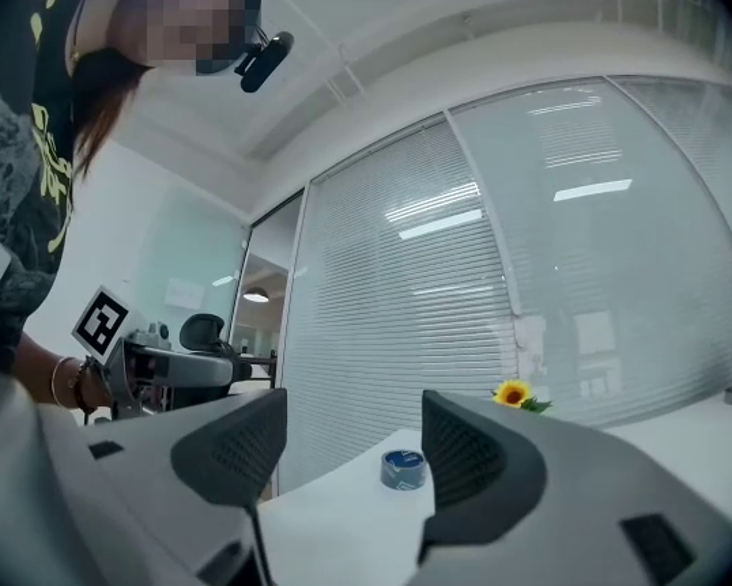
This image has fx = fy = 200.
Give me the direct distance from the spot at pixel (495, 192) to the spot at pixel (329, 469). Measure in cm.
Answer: 135
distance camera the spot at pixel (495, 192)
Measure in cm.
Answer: 70
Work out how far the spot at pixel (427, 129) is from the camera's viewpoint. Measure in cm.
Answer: 101
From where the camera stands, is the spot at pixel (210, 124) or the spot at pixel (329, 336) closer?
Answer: spot at pixel (329, 336)
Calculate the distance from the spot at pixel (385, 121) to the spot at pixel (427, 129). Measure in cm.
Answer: 39
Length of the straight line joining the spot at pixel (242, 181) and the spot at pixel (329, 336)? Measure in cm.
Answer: 220
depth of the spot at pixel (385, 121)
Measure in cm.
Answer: 121
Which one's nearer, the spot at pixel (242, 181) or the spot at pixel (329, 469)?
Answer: spot at pixel (329, 469)
